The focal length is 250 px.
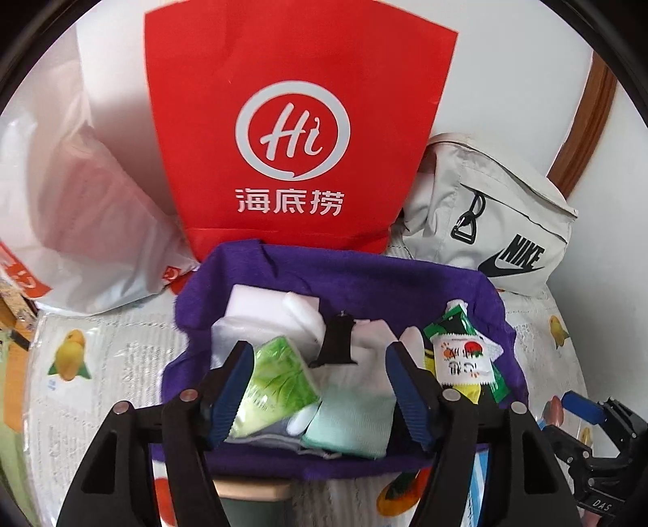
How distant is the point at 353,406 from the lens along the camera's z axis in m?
0.176

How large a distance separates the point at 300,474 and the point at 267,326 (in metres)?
0.119

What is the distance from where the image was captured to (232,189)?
0.645 ft

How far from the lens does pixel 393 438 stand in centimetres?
17.6

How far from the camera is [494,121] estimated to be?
270mm

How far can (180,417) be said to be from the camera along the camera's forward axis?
0.061 m

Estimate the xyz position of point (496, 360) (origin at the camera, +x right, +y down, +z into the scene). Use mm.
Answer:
(207, 92, 228)

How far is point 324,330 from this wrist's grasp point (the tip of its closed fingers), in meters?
0.058

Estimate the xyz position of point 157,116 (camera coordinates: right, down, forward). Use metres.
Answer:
(-0.125, -0.126, 0.129)

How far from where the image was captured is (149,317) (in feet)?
0.725

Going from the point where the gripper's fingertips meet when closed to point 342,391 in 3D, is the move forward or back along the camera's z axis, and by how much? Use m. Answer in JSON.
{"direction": "forward", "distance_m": 0.044}

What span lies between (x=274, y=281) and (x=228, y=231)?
0.232 ft

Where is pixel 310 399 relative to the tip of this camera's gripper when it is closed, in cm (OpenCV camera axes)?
(-0.6, 4.5, 2.5)

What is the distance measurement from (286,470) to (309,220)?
0.701 ft

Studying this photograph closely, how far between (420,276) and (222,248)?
223 millimetres

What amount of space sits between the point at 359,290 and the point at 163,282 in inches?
8.73

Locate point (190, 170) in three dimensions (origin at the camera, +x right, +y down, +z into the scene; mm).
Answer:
(-109, -95, 175)

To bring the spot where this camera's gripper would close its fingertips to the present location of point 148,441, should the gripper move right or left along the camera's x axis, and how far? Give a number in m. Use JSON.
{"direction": "left", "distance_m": 0.061}

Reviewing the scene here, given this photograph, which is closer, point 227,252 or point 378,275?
point 227,252

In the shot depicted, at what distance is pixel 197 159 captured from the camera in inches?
6.61

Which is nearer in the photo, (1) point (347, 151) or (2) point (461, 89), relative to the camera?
(1) point (347, 151)

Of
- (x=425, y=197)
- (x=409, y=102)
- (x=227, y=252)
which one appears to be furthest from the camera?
(x=425, y=197)

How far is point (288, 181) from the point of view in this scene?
0.195m

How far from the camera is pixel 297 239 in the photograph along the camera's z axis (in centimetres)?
25.4

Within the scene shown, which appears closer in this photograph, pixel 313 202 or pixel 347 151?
pixel 347 151

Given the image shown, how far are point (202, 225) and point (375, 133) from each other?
7.27 inches

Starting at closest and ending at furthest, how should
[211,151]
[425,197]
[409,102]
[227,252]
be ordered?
[409,102], [211,151], [227,252], [425,197]
